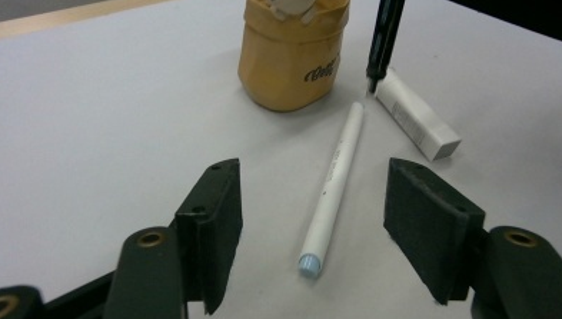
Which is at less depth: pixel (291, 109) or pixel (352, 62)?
Pixel (291, 109).
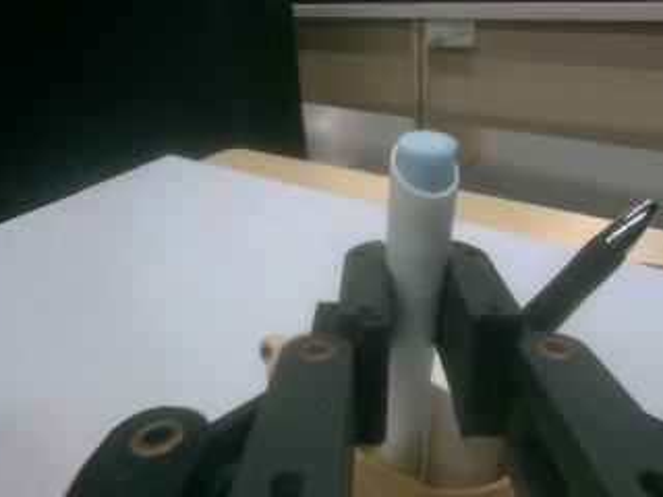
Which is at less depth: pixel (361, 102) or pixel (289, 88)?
Pixel (289, 88).
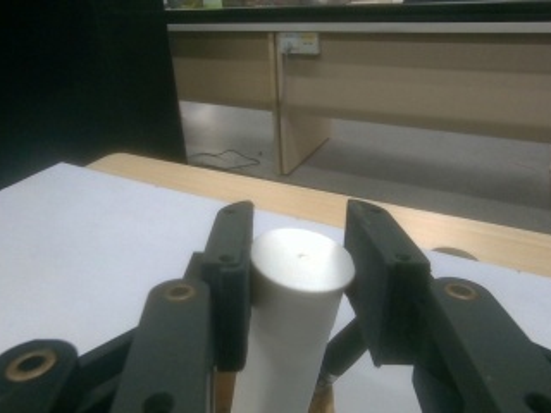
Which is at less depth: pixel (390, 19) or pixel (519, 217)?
Pixel (390, 19).
